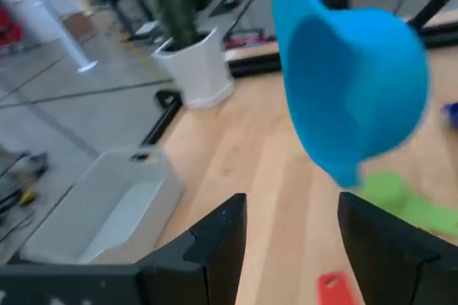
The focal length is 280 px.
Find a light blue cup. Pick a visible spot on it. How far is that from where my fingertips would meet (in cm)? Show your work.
Where the fingertips would meet: pixel (294, 207), depth ~ 11.0 cm
Light blue cup: pixel (364, 42), depth ~ 9.5 cm
Ahead = object depth - fingertip depth = 9.5 - 11.0 = -1.5 cm
Right of the fingertips ~ 2.3 cm
Down from the fingertips ~ -5.8 cm
Total distance = sqrt(ahead**2 + right**2 + down**2) = sqrt((-1.5)**2 + 2.3**2 + (-5.8)**2) = 6.4 cm
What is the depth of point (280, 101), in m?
0.582
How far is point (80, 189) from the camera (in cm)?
43.0
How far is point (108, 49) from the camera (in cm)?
439.2
